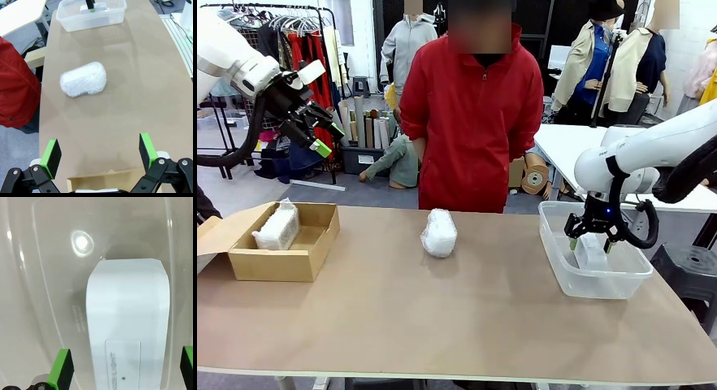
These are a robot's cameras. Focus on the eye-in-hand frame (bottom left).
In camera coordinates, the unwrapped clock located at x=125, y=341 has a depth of 11.9 cm.
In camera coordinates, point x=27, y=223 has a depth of 16.9 cm.
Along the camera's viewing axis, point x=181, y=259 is 16.2 cm out.
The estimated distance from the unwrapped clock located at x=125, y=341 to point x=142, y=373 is 3.0 cm.
